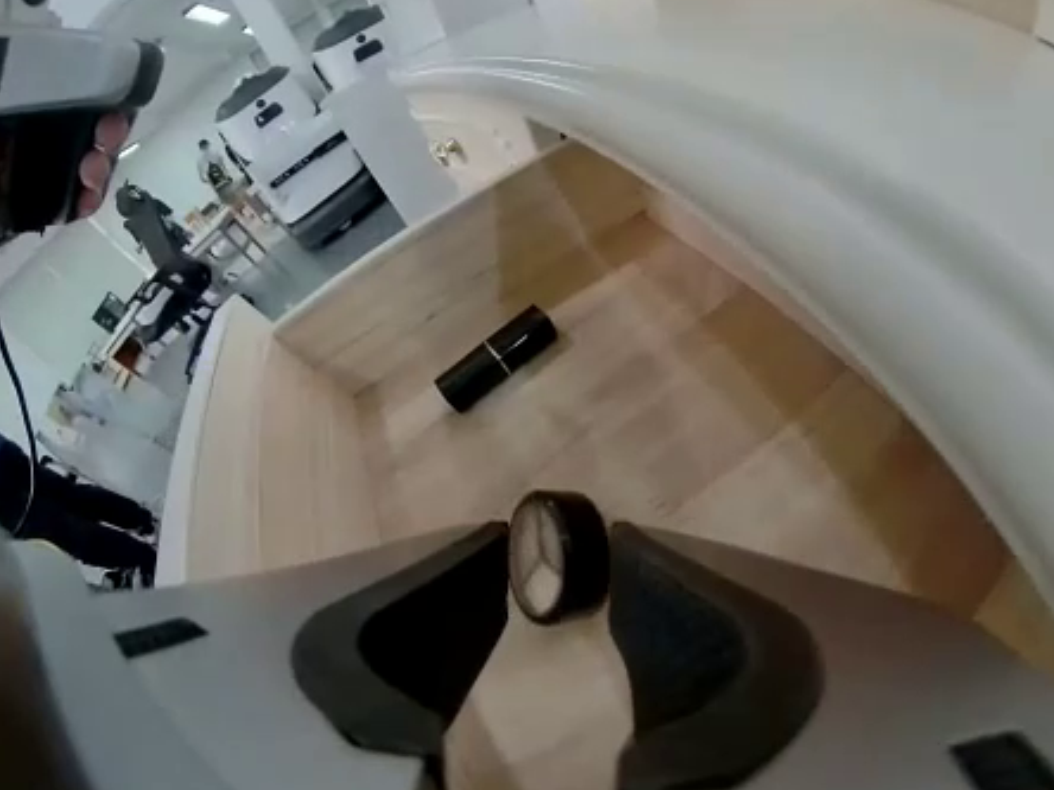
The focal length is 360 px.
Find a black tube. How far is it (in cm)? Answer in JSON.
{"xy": [497, 357], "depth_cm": 20.3}
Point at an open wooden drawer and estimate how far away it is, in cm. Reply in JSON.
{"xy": [703, 378], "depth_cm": 17.3}
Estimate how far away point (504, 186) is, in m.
0.19
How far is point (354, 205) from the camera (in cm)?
199.2
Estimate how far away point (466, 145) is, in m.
0.34
